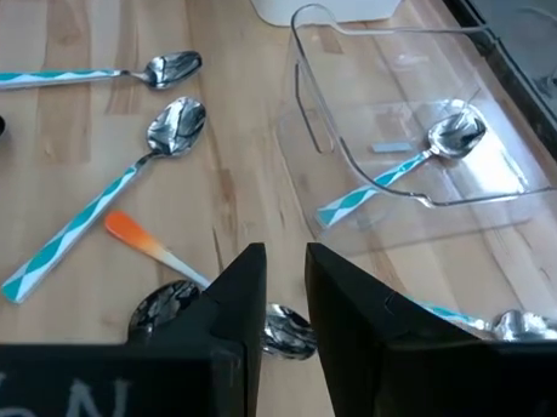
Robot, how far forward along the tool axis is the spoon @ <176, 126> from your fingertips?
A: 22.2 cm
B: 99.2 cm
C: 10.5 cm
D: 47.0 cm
A

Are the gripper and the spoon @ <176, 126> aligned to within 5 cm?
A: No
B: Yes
A

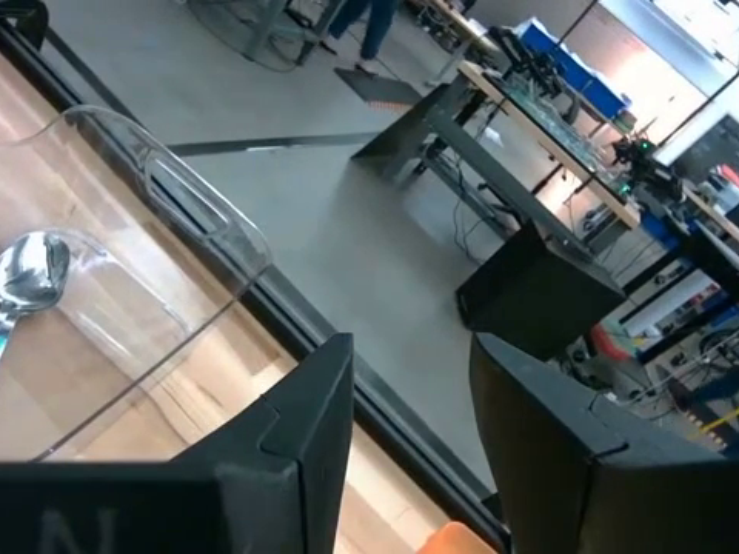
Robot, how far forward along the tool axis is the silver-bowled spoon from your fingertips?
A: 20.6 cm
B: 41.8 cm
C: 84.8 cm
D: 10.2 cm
A

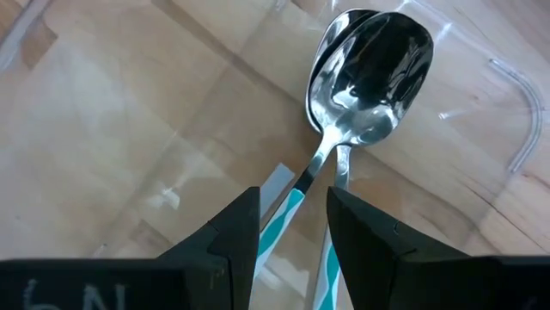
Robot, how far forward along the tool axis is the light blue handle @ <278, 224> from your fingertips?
1.4 cm

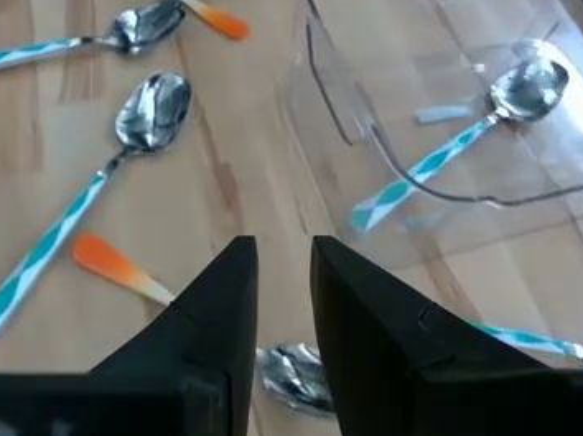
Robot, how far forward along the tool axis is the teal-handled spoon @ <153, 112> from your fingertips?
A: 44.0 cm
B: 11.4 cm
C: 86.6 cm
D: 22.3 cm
D

